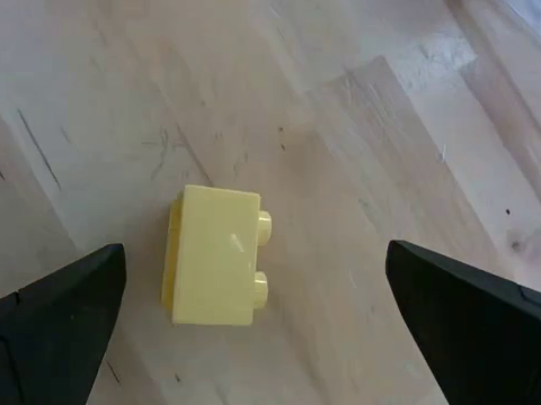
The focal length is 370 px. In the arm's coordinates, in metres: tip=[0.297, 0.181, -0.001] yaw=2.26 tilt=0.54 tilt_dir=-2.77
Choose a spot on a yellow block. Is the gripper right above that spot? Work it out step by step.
Yellow block: pixel (212, 258)
Where the gripper would land: (259, 262)
Error right in the image ≈ -0.020 m
Error up in the image ≈ 0.001 m
Image right, in the arm's axes = (cos(yaw), sin(yaw)) = (cos(2.26), sin(2.26)) = (-0.636, 0.772)
Image up, in the arm's axes = (-sin(yaw), cos(yaw)) = (-0.772, -0.636)
Move = error right × image right + error up × image up = -0.020 × (-0.636, 0.772) + 0.001 × (-0.772, -0.636) = (0.012, -0.016) m
Goal = tip + move = (0.297, 0.181) + (0.012, -0.016) = (0.309, 0.165) m
Length of the move = √(0.012² + (-0.016)²) = 0.02000 m
Lined up (within 0.02 m)? 0.02000 ≥ 0.02, so no
